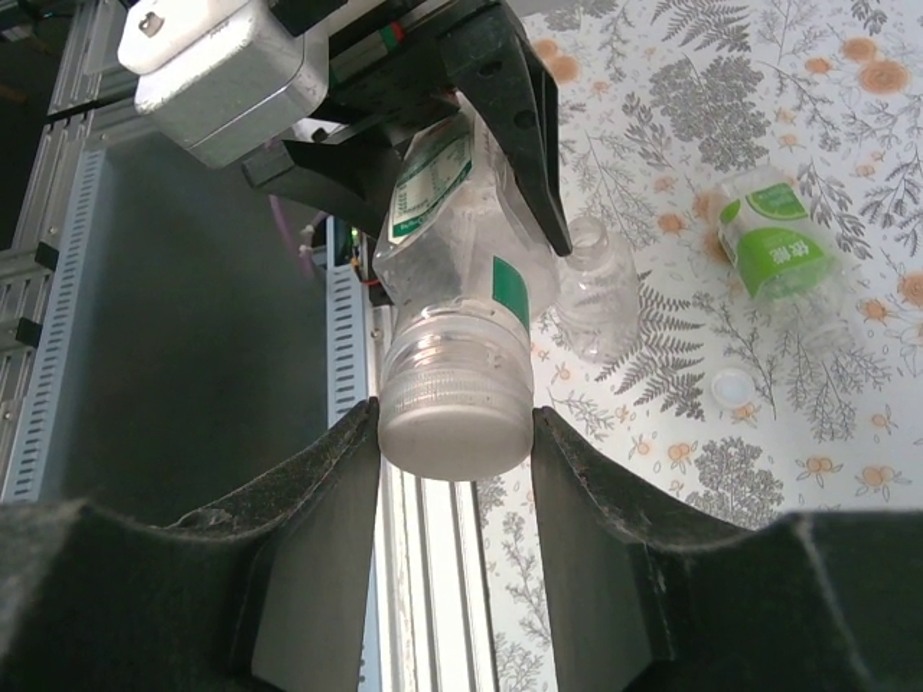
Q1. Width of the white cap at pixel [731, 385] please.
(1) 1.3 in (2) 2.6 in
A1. 1

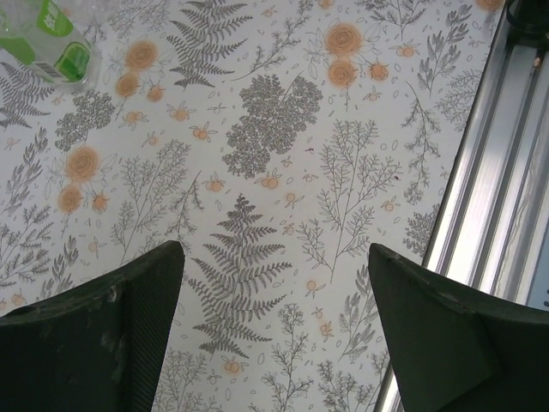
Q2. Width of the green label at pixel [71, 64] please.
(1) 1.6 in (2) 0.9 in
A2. 1

